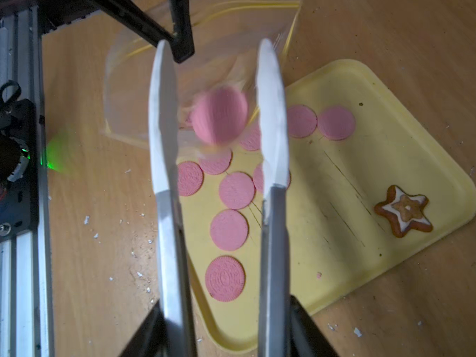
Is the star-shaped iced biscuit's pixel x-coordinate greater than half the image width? yes
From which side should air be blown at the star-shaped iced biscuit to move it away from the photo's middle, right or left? left
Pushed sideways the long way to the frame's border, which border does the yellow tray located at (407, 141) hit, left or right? left
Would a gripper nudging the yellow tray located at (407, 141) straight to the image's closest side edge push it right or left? right
